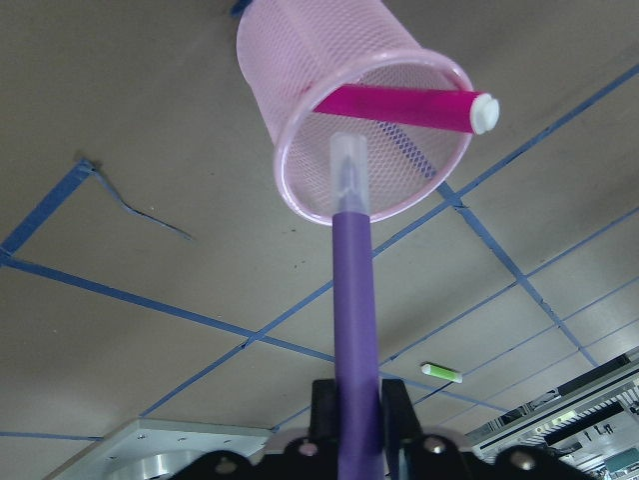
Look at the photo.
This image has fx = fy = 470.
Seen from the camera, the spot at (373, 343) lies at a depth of 155 mm.
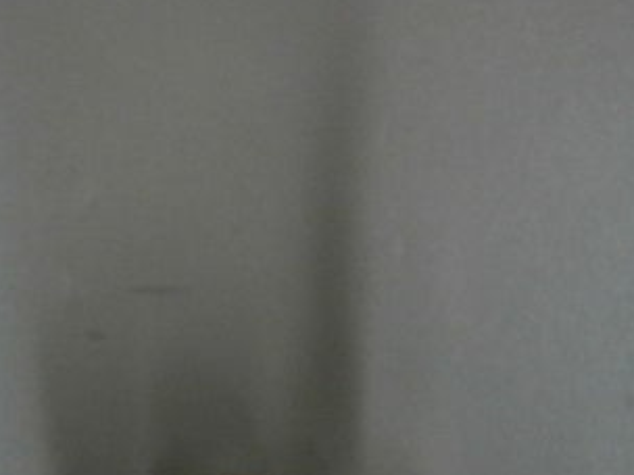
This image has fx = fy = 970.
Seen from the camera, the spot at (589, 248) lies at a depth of 145 mm.
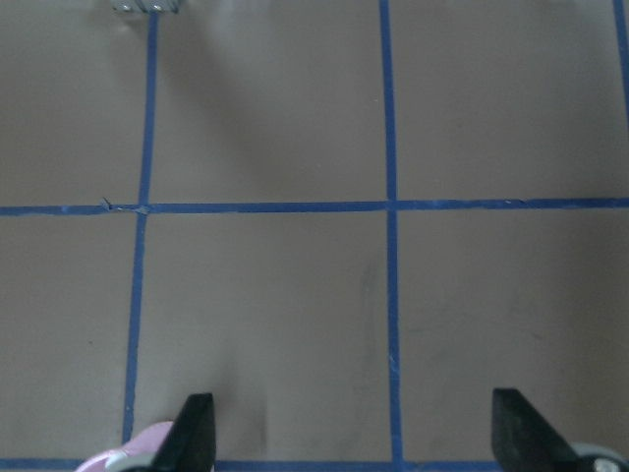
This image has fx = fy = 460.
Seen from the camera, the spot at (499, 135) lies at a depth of 437 mm.
